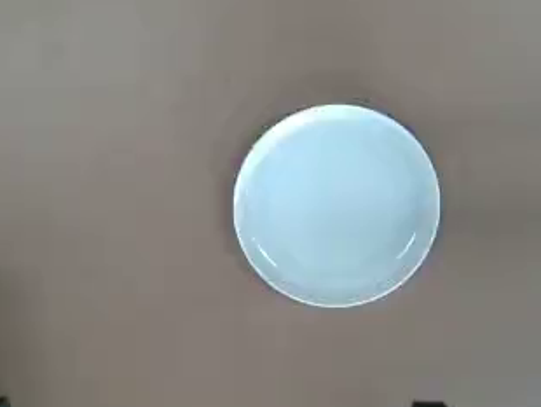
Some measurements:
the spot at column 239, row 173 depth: 23.7 in
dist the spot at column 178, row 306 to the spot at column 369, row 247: 7.4 in
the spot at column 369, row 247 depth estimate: 24.7 in
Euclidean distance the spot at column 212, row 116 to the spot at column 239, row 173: 2.3 in
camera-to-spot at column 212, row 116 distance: 24.1 in
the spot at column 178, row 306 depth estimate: 25.4 in
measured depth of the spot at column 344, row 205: 24.4 in
